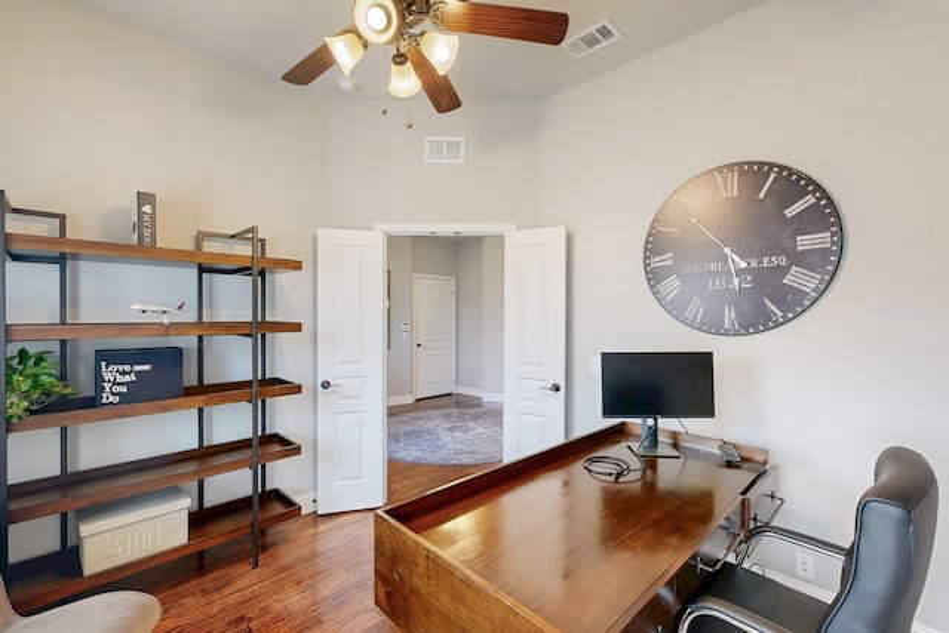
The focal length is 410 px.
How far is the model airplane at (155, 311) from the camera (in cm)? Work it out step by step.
Edge pixels: (130, 307), (185, 305)
Real size ≈ 27.9 cm
Apparent size = √((185 - 130)² + (307 - 305)²) = 55 px
Depth = focal length · real size / apparent size = 410 · 27.9 / 55 = 208.0 cm
